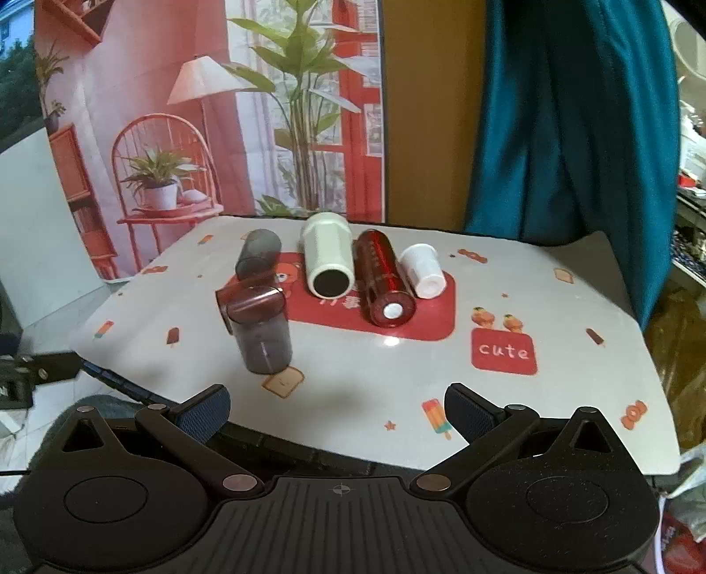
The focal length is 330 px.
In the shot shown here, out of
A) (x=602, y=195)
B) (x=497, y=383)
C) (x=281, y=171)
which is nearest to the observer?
(x=497, y=383)

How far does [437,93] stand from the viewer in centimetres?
54.3

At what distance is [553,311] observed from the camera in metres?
0.423

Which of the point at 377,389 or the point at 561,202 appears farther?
the point at 561,202

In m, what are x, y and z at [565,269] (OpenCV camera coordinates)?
(0.405, -0.072, 0.504)

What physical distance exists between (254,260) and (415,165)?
0.438 meters

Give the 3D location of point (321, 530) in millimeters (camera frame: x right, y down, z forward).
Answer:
(-4, 36, 44)

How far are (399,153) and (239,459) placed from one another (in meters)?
0.710

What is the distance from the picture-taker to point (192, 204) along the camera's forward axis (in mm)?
910

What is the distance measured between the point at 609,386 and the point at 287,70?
89.3 centimetres

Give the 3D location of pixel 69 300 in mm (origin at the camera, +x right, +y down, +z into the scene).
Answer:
(-1501, -42, 1328)

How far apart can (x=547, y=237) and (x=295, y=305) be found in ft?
1.637

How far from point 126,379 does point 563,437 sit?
0.486 meters

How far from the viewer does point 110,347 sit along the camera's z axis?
0.431 meters

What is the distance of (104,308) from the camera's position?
20.04 inches

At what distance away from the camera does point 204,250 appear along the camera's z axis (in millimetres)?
640

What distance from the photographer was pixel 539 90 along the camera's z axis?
36.2 cm

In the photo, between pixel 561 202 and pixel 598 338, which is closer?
pixel 598 338

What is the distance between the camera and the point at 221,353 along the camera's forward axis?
413 mm

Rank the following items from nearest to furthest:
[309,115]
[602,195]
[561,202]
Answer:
[602,195]
[561,202]
[309,115]

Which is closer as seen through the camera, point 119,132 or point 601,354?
point 601,354

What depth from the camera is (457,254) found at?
0.560m

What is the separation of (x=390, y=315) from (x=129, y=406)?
1.204ft
